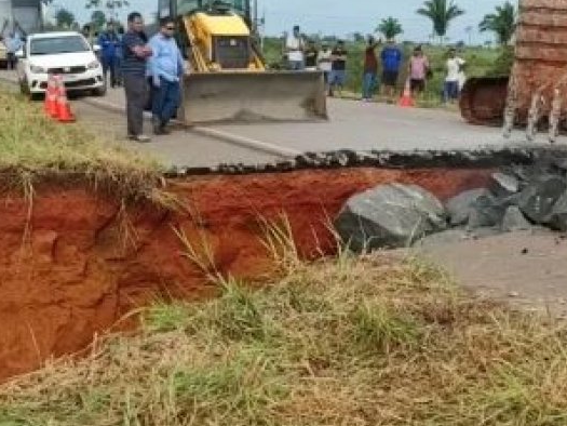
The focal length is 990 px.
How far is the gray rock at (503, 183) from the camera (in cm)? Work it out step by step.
Opposite edges: (490, 183), (519, 183)
True size ≈ 28.8 cm
Size in the image = 519 - 490 = 29 px
Distance from the camera = focal length × true size / size in the image = 990 × 28.8 / 29 = 983.2 cm
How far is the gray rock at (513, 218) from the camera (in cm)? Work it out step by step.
Opposite edges: (500, 224), (531, 224)
True size ≈ 27.3 cm
Size in the image = 531 - 500 = 31 px
Distance from the camera = focal length × true size / size in the image = 990 × 27.3 / 31 = 871.8 cm
